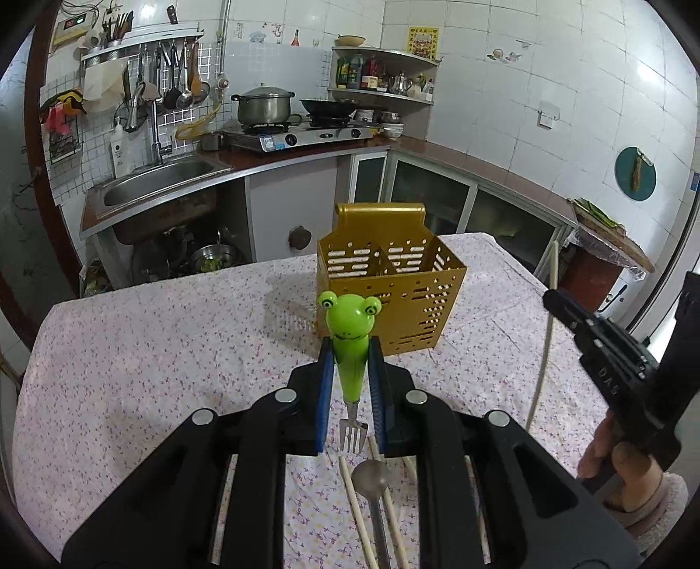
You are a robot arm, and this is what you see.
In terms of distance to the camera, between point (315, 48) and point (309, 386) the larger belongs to point (315, 48).
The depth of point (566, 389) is 28.5 centimetres.
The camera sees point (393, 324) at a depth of 29.7 centimetres.
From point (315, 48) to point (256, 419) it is 195.1 centimetres.
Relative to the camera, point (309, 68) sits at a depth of 134.3 centimetres.
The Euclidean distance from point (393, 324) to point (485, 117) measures 183.6 centimetres.
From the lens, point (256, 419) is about 6.4 centimetres away.
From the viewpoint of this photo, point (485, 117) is 142.7 centimetres away.
